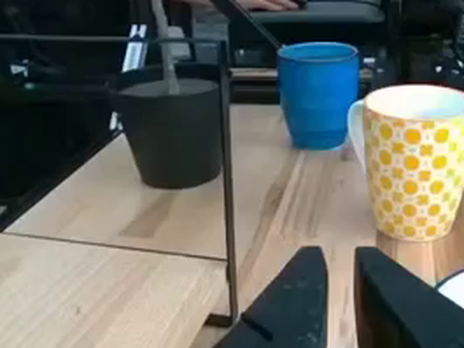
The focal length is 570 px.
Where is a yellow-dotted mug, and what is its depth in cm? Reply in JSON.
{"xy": [410, 125], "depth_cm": 39.8}
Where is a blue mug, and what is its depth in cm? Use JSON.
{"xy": [317, 65], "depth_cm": 56.9}
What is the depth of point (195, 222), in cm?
48.7
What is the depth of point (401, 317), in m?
0.076
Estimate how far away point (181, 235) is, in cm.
46.9
